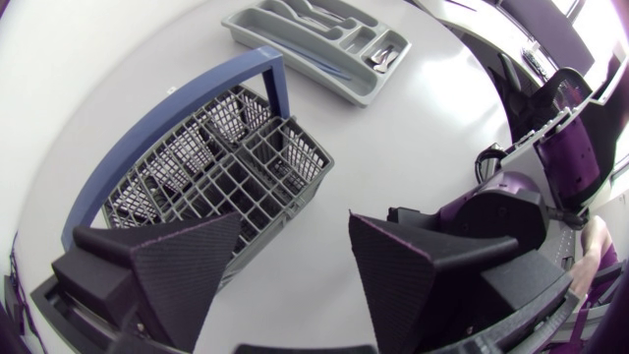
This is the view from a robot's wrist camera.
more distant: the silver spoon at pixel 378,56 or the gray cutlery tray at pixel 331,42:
silver spoon
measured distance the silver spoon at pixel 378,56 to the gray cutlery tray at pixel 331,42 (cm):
13.0
